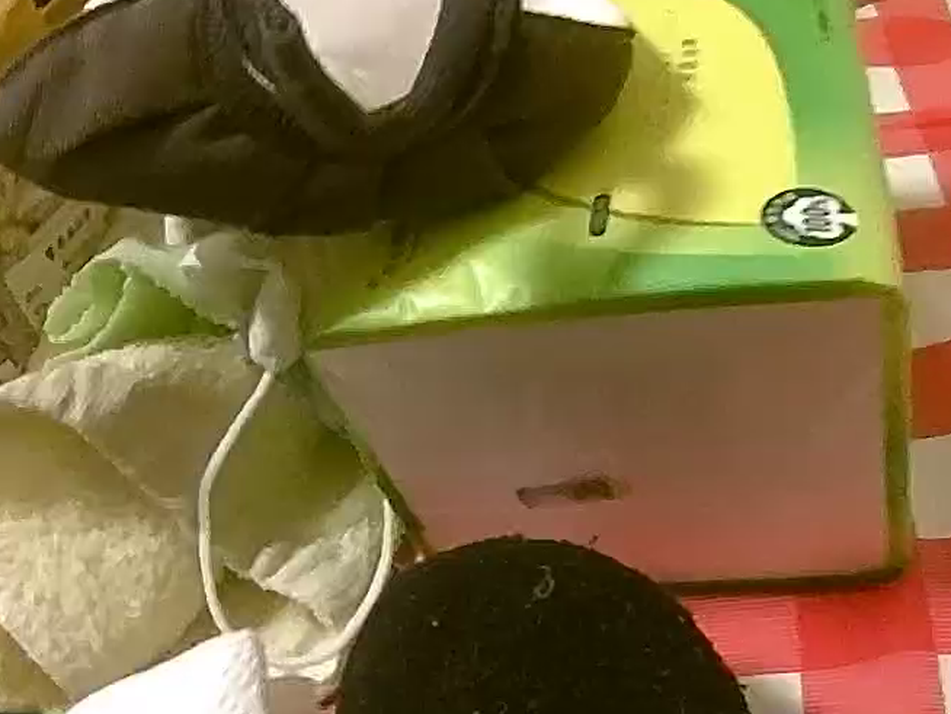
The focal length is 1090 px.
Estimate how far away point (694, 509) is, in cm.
19.6
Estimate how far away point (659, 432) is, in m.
0.18
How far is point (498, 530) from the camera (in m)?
0.21
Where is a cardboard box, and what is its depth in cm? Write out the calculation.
Pixel: (655, 361)
Endpoints: (340, 292), (897, 259)
Size in the image = sqrt((897 - 340)**2 + (292 - 259)**2) = 558 px
True size ~ 8.8 cm
Distance from the camera = focal length * true size / size in the image = 1090 * 8.8 / 558 = 17.2 cm
